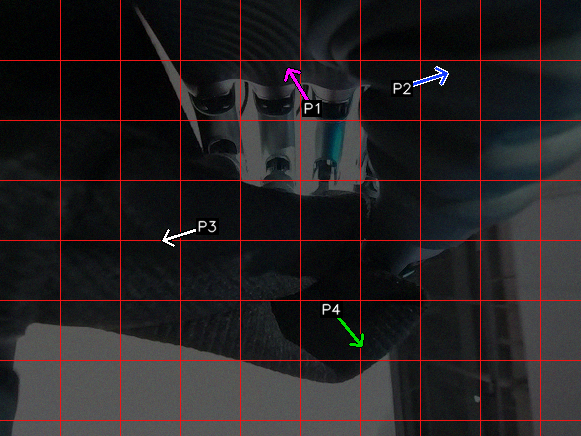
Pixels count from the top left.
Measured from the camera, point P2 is 5 cm away.
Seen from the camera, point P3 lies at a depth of 6 cm.
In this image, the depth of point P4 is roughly 7 cm.
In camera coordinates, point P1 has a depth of 8 cm.
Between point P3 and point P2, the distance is 7 cm.
